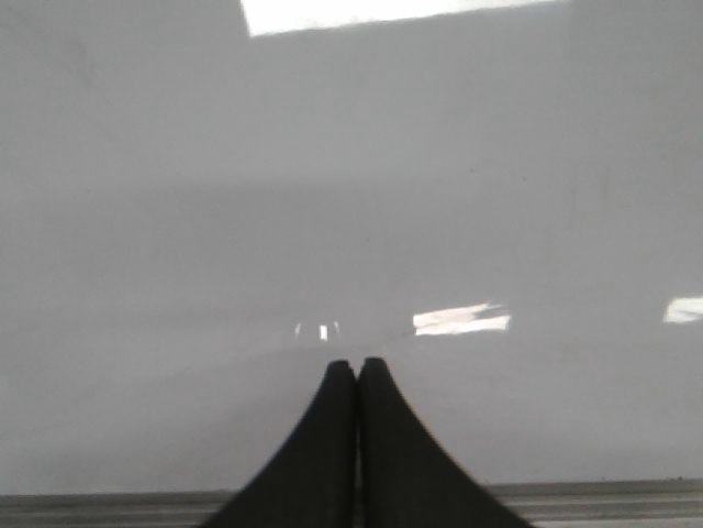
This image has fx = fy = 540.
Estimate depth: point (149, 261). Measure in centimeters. About 15.0 cm.
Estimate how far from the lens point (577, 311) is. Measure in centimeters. It's 14.5 cm away.
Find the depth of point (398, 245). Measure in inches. It's about 5.8 in away.
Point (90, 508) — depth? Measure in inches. About 5.6 in.
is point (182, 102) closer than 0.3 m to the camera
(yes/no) Yes
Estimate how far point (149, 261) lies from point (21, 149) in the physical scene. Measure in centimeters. About 4.9 cm.
